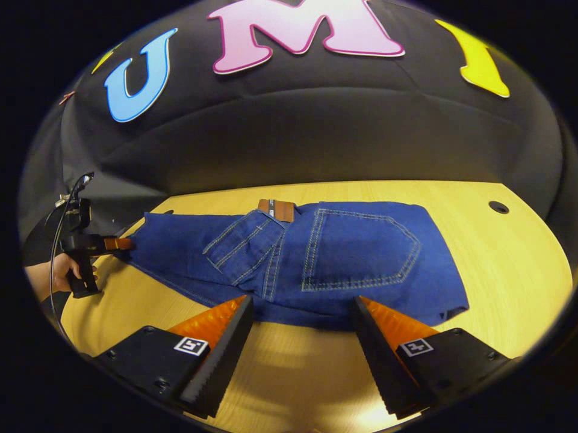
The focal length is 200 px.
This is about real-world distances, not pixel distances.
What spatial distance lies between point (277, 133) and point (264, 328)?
0.387m

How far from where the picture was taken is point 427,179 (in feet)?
1.214

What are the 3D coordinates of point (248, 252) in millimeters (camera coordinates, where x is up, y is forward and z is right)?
(-48, 219, -48)

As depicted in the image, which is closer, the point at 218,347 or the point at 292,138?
the point at 218,347

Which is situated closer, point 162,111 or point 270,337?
point 270,337

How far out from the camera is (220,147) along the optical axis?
418 millimetres

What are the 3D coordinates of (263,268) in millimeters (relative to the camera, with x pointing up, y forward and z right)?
(-66, 209, -29)

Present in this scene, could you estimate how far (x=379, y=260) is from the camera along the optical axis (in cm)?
17.5

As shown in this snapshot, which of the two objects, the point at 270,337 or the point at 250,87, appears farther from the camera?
the point at 250,87

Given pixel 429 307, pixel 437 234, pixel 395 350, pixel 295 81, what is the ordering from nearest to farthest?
pixel 395 350 < pixel 429 307 < pixel 437 234 < pixel 295 81

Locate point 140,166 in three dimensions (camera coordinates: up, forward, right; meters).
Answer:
(0.199, 0.502, -0.516)

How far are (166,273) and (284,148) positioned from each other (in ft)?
1.199

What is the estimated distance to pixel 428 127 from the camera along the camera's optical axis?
279mm

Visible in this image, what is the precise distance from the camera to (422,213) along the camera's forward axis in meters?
0.219

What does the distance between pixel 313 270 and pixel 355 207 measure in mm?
114

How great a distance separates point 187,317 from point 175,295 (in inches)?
2.09

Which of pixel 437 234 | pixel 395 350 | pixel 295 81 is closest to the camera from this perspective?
pixel 395 350

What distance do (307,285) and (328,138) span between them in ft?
1.057

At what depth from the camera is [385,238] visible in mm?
192

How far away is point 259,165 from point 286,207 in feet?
0.657

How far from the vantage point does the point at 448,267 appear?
0.142 metres

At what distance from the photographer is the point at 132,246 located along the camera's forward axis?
0.360 meters

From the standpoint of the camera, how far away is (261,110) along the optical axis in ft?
1.097
